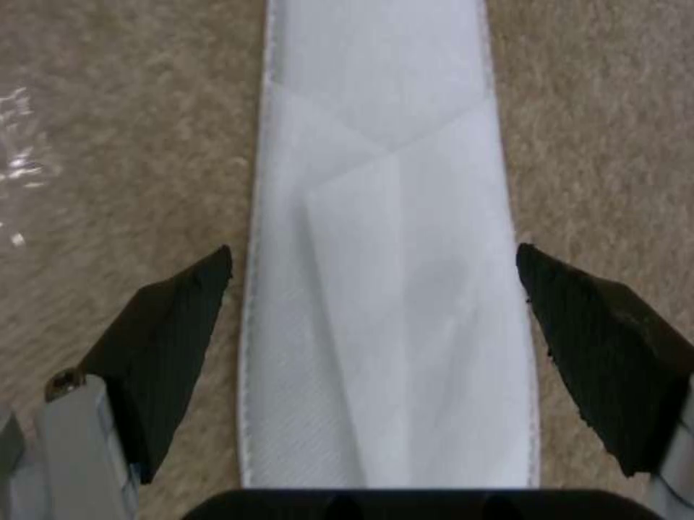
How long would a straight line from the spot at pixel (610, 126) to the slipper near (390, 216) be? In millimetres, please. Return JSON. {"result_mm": 121}
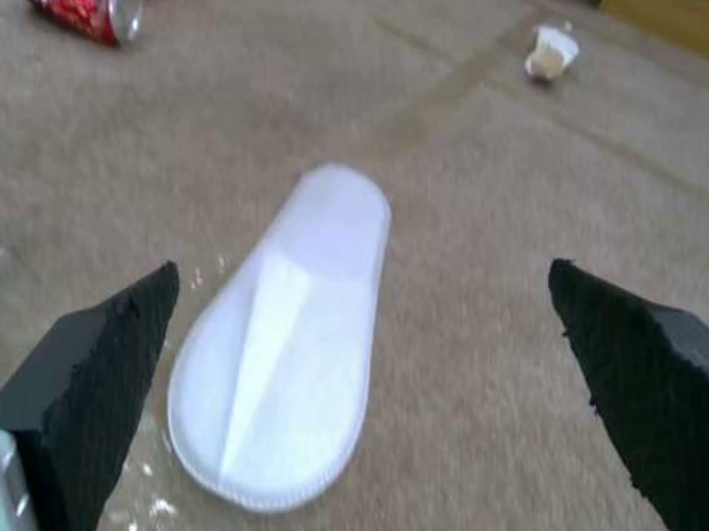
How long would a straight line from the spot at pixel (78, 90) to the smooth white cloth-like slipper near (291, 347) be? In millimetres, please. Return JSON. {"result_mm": 317}
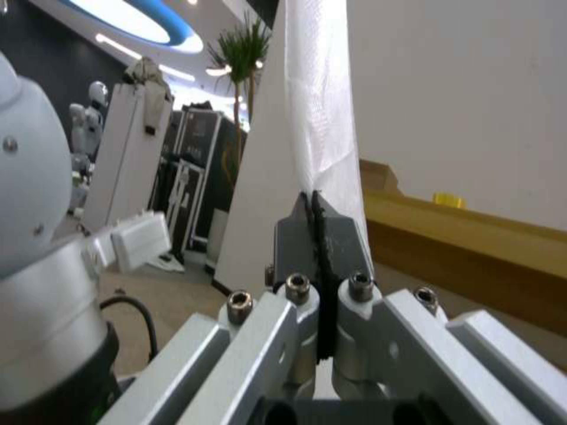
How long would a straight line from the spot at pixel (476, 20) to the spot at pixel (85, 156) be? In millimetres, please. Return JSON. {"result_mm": 3552}
